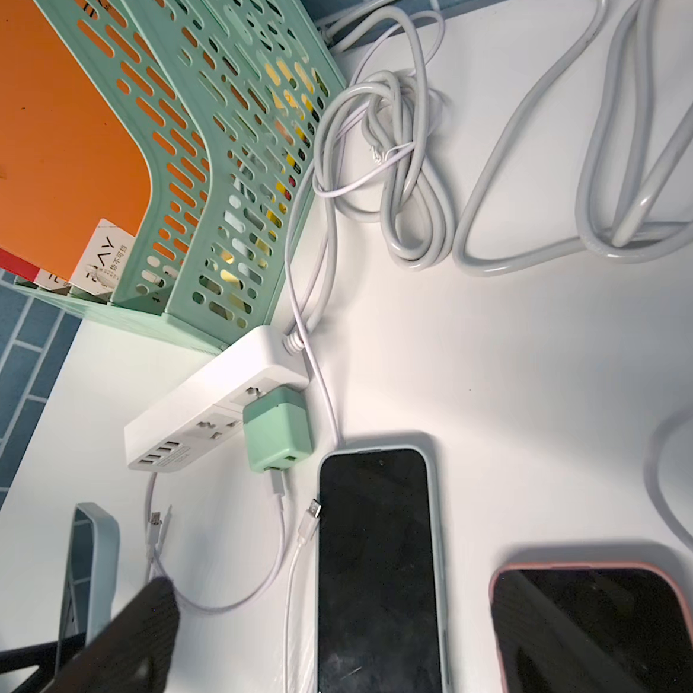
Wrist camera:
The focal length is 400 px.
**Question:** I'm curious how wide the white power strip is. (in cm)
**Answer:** 5.4

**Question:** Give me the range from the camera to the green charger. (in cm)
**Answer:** 25.8

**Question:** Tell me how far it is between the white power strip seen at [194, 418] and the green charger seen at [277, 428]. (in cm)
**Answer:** 6.8

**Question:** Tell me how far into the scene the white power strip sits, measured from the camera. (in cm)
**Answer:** 28.5

